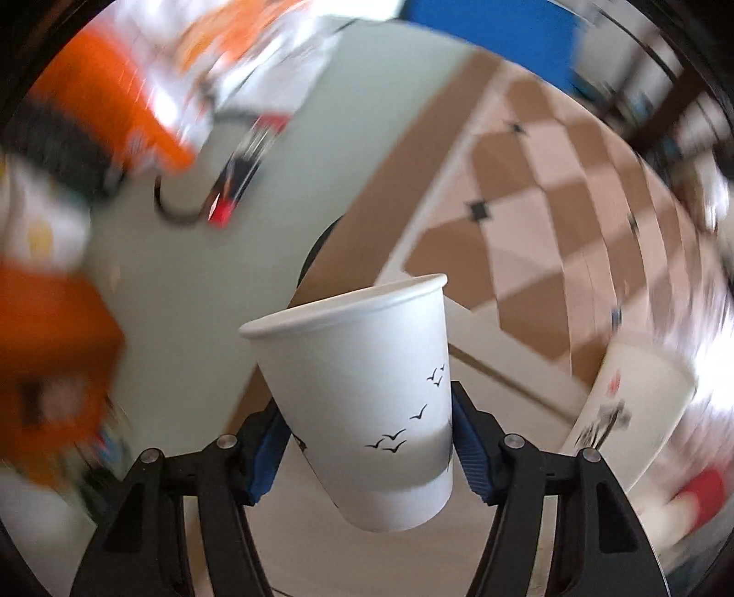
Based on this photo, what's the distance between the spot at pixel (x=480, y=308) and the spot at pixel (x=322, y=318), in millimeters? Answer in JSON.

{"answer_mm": 123}

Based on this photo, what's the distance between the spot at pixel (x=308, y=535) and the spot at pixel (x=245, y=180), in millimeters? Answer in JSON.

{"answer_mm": 252}

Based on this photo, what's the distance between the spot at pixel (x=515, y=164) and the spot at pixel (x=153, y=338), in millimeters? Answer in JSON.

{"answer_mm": 298}

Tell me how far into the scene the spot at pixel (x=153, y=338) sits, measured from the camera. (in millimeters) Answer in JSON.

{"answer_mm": 164}

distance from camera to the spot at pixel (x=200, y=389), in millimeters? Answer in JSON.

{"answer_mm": 160}

